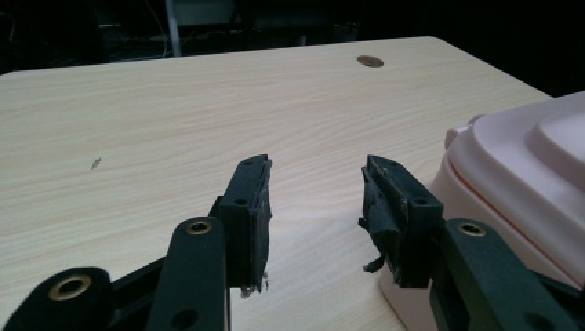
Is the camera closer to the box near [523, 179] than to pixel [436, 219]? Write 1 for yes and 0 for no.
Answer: 0
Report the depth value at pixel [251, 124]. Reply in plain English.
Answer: The range from the camera to pixel [251, 124] is 14.3 inches.
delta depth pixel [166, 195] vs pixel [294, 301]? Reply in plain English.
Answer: Along the optical axis, pixel [166, 195] is offset behind pixel [294, 301] by 2.3 inches.
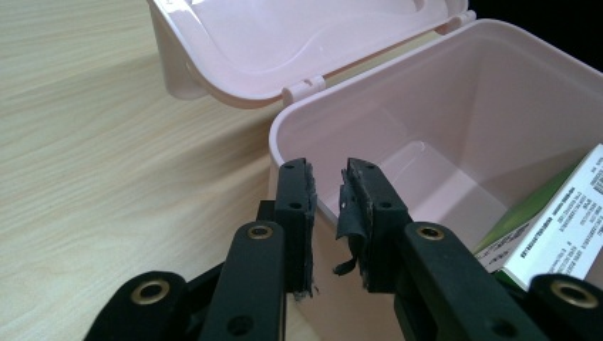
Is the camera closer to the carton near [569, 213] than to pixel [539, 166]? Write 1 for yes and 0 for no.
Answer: 1
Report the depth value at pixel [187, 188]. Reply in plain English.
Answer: The range from the camera to pixel [187, 188] is 9.7 inches.
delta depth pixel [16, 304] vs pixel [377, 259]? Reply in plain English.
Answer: Along the optical axis, pixel [16, 304] is offset behind pixel [377, 259] by 4.1 inches.
